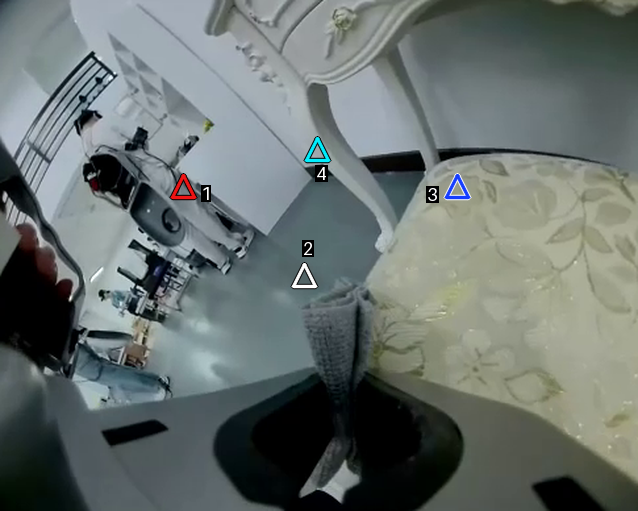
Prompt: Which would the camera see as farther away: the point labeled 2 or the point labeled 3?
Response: point labeled 2

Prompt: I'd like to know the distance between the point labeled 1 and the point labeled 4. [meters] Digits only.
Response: 1.277

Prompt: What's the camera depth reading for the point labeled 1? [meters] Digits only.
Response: 1.238

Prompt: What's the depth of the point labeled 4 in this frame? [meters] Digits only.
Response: 0.401

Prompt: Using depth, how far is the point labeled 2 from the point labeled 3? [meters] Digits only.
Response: 0.931

